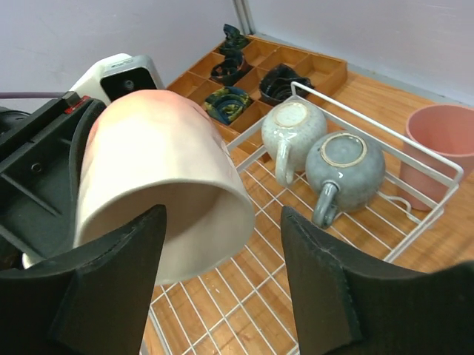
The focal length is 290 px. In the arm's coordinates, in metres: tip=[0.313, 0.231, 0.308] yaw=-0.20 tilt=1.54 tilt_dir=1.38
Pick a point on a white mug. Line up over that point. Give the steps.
White mug: pixel (157, 151)
Spot straight below the gripper: (222, 213)
Offset right in the picture ≈ -0.017 m
Offset up in the picture ≈ 0.010 m
Picture right, in the arm's axes = (cos(yaw), sin(yaw)) = (cos(-0.20), sin(-0.20)) = (0.980, -0.199)
Picture up, in the arm's axes = (-sin(yaw), cos(yaw)) = (0.199, 0.980)
Move = offset right × picture right + offset up × picture up = -0.017 × (0.980, -0.199) + 0.010 × (0.199, 0.980) = (-0.015, 0.013) m
Goal = tip + move = (0.313, 0.231) + (-0.015, 0.013) = (0.298, 0.244) m
Length of the move = √((-0.015)² + 0.013²) = 0.01985 m
Lined up before the move (within 0.02 m)? 0.01985 < 0.02, so yes
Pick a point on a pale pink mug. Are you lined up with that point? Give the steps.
Pale pink mug: pixel (441, 127)
Spot straight below the gripper: (222, 213)
Offset right in the picture ≈ 0.226 m
Offset up in the picture ≈ 0.195 m
Picture right, in the arm's axes = (cos(yaw), sin(yaw)) = (cos(-0.20), sin(-0.20)) = (0.980, -0.199)
Picture up, in the arm's axes = (-sin(yaw), cos(yaw)) = (0.199, 0.980)
Move = offset right × picture right + offset up × picture up = 0.226 × (0.980, -0.199) + 0.195 × (0.199, 0.980) = (0.260, 0.146) m
Goal = tip + move = (0.313, 0.231) + (0.260, 0.146) = (0.573, 0.377) m
Length of the move = √(0.260² + 0.146²) = 0.298 m
Lined up (within 0.02 m)? 0.298 ≥ 0.02, so no
